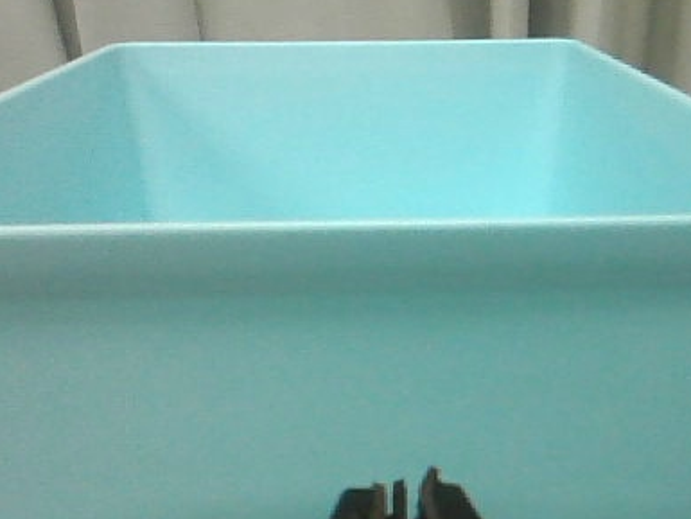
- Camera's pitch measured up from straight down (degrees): 70 deg
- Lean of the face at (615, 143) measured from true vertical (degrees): 4 deg
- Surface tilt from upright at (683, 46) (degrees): 1 deg
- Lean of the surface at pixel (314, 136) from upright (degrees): 1 deg
